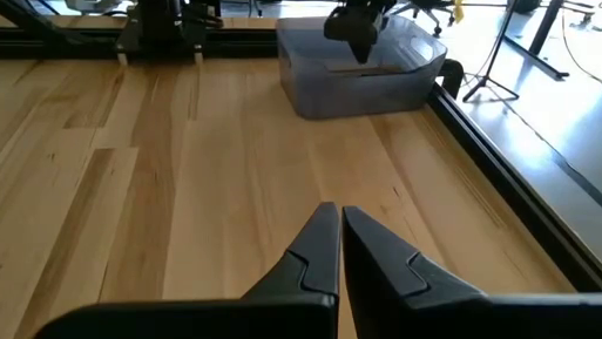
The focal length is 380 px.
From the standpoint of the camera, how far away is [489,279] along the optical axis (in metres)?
0.306

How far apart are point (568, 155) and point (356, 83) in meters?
2.028

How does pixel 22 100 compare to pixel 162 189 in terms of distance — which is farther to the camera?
pixel 22 100

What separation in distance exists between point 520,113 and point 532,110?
92mm

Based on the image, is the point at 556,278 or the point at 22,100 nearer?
the point at 556,278

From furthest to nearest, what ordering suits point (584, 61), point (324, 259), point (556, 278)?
1. point (584, 61)
2. point (556, 278)
3. point (324, 259)

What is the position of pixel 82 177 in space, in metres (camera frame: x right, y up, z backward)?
(-0.207, -0.008, -0.367)

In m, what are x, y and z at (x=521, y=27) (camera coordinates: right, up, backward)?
(1.999, 1.286, -3.328)

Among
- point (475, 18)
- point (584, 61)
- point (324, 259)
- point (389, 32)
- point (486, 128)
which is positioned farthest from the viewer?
point (475, 18)

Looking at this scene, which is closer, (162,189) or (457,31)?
(162,189)

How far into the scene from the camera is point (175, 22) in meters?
0.554

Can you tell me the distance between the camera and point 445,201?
0.374m

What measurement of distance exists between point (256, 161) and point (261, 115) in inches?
3.55

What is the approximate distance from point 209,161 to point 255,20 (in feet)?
1.387

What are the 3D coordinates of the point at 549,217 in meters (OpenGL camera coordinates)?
(0.227, -0.044, -0.342)

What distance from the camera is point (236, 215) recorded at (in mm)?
343

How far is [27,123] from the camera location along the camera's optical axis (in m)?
0.427

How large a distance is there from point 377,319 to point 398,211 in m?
0.298

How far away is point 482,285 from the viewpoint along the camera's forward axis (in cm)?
30.2

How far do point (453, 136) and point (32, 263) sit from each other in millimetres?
439

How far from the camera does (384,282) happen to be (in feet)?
0.217

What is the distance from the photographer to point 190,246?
314mm

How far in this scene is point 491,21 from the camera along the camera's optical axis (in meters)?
3.450
